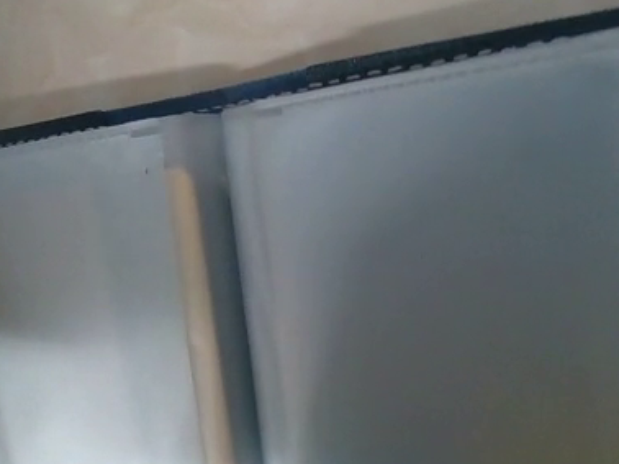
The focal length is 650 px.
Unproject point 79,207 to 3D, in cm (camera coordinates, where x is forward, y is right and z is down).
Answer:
(11.5, -4.0, -0.4)

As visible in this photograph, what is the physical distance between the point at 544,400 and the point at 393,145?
39mm

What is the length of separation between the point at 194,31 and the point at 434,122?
0.170 feet

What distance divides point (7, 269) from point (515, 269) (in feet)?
0.317

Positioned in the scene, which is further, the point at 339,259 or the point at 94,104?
the point at 94,104

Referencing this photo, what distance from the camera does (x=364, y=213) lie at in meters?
0.091

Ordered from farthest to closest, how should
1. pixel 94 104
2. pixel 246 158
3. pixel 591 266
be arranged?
pixel 94 104 > pixel 246 158 > pixel 591 266

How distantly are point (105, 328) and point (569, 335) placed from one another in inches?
3.10

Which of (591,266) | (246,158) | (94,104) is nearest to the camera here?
(591,266)

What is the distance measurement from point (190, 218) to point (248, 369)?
27 millimetres

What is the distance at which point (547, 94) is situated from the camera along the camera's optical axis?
0.254ft

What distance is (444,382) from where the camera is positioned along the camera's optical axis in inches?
3.44

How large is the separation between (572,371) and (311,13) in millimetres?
67

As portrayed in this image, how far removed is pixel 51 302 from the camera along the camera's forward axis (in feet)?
0.399

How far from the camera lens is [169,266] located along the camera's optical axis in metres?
0.106

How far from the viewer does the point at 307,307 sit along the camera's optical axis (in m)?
0.096

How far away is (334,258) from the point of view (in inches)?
3.67

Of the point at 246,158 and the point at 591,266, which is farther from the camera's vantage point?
the point at 246,158

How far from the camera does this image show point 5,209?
0.124m

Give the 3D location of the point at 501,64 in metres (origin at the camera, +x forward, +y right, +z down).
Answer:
(0.080, 0.023, -0.020)

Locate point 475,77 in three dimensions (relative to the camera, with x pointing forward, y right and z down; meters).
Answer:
(0.082, 0.021, -0.019)

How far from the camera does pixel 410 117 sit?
86mm

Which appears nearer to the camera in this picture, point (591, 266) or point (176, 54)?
point (591, 266)
